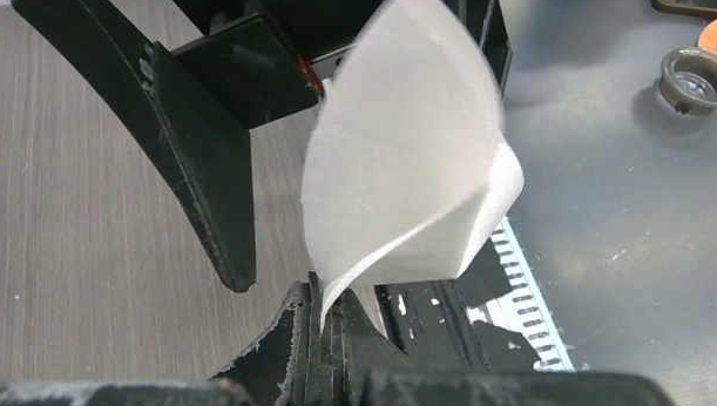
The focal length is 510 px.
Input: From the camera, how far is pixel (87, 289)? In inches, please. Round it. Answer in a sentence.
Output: It's roughly 16 inches from the lens.
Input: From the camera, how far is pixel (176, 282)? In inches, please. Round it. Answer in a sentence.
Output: It's roughly 16 inches from the lens.
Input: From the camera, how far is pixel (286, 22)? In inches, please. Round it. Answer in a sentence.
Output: It's roughly 8 inches from the lens.
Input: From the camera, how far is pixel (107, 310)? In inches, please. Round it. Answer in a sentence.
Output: It's roughly 16 inches from the lens.
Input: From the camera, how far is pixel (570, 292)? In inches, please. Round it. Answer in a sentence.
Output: It's roughly 17 inches from the lens.
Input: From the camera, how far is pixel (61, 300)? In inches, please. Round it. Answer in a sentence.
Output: It's roughly 16 inches from the lens.
